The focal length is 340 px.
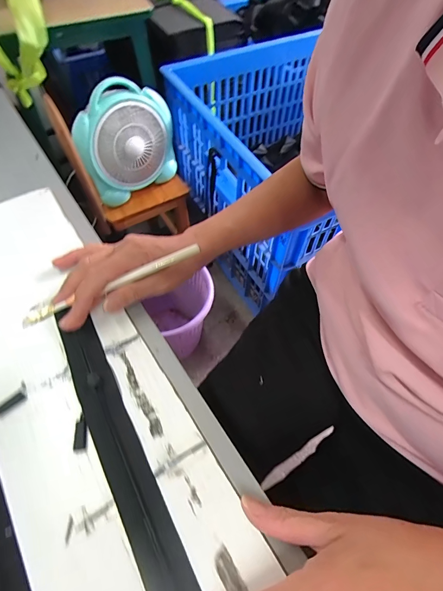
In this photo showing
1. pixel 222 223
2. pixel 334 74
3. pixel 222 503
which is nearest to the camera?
pixel 334 74

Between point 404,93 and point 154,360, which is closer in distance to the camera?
point 404,93

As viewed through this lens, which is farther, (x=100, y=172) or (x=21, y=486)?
(x=100, y=172)

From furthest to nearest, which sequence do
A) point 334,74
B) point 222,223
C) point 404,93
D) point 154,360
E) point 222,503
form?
1. point 222,223
2. point 154,360
3. point 222,503
4. point 334,74
5. point 404,93

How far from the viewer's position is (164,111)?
789 millimetres

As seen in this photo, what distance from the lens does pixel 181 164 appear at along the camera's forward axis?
107.5 cm

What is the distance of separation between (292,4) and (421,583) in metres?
1.523

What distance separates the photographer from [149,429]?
10.88 inches

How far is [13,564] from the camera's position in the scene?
8.99 inches

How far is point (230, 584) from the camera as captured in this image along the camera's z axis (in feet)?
0.735

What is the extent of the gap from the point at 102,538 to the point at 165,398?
0.340 ft

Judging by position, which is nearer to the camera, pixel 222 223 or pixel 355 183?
pixel 355 183

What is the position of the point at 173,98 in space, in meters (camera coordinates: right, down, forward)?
(-0.128, -0.523, 0.898)

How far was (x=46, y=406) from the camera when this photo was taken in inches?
11.14

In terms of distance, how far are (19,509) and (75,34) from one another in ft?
2.807

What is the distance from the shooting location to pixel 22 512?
0.796ft

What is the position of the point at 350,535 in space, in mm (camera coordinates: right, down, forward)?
(82, 151, 213)

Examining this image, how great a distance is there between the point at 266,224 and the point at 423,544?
0.324 m

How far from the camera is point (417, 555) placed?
0.651 ft

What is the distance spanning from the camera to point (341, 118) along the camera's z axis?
232 mm

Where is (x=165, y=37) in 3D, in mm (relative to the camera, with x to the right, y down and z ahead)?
(-138, -637, 835)

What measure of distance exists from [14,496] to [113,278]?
0.184 metres

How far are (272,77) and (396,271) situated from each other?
1064 mm
